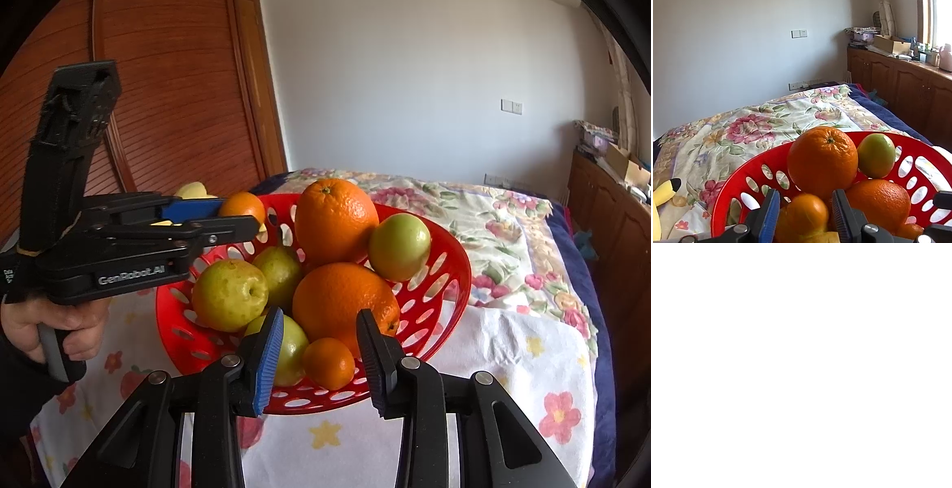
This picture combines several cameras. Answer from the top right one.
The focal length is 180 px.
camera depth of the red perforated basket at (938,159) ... 15.8 cm.
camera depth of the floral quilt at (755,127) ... 97.1 cm.
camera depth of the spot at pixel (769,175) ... 20.9 cm.
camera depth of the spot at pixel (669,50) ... 131.9 cm.
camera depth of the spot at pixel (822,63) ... 199.2 cm.
